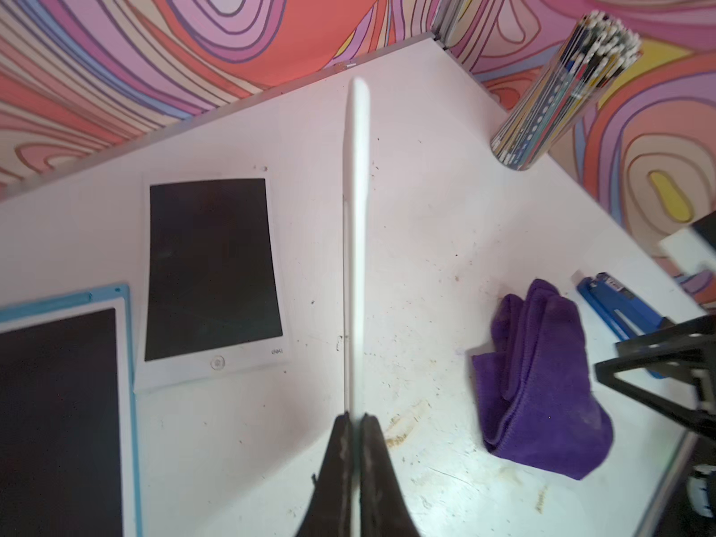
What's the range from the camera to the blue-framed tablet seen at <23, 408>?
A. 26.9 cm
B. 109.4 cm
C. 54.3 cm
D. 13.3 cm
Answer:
A. 26.9 cm
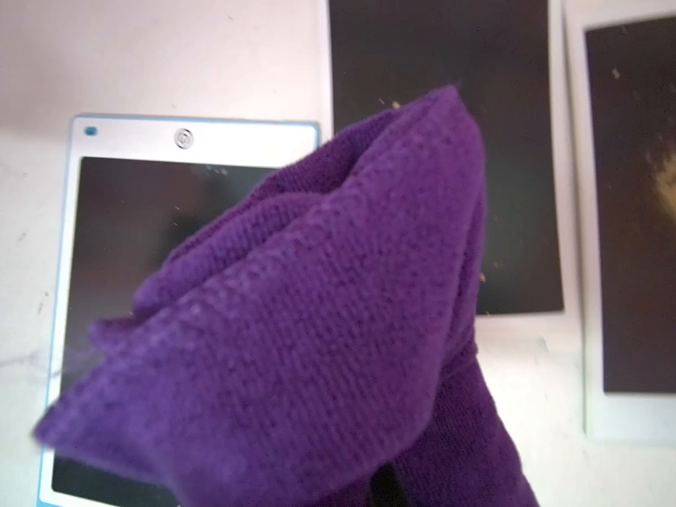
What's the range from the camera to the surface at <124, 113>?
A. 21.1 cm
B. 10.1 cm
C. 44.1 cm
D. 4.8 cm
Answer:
A. 21.1 cm
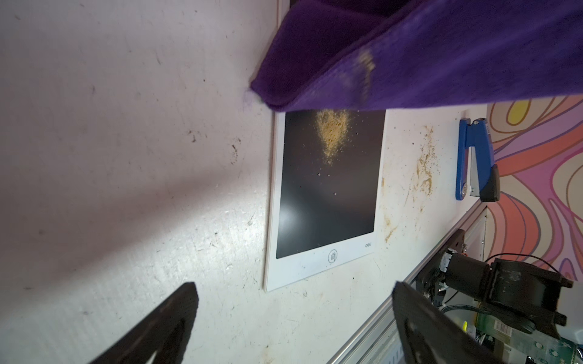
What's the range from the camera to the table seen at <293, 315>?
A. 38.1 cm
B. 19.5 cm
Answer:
B. 19.5 cm
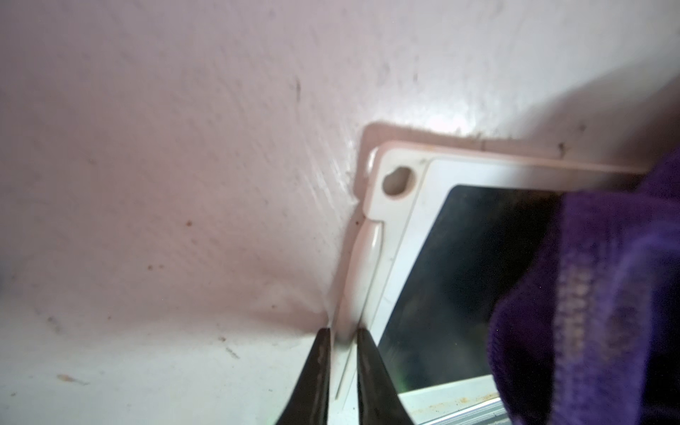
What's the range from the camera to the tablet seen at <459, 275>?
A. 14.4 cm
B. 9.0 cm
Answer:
B. 9.0 cm
